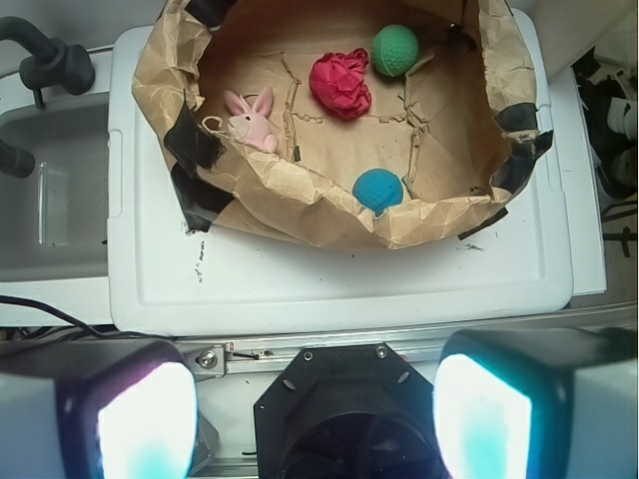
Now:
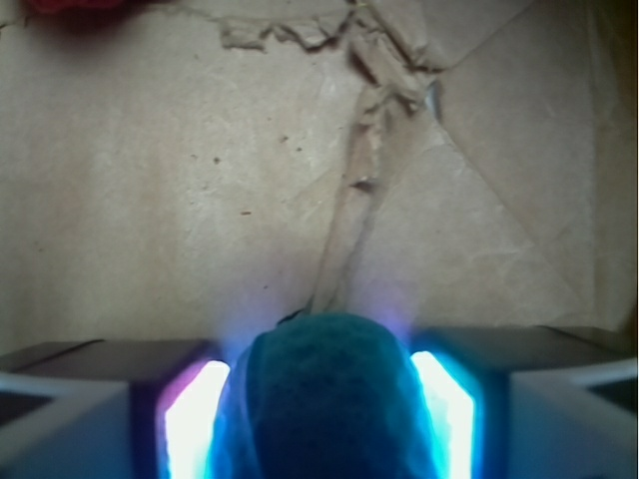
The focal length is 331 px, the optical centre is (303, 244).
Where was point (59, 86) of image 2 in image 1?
[344, 133]
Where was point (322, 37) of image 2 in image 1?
[401, 118]
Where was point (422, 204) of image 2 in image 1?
[427, 151]
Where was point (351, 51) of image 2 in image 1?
[408, 120]
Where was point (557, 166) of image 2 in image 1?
[458, 139]
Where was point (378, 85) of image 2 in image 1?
[414, 127]
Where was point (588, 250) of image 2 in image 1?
[469, 156]
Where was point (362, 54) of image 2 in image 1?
[410, 121]
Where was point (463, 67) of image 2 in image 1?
[433, 120]
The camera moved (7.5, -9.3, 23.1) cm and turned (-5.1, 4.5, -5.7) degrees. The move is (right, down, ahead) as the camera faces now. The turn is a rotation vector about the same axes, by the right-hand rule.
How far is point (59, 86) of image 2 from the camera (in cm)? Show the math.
In image 1: (344, 133)
Lens distortion: too large to triangulate
Estimated depth: about 6.2 cm
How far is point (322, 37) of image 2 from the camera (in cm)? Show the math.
In image 1: (401, 118)
Lens distortion: too large to triangulate
Estimated depth: about 6.4 cm
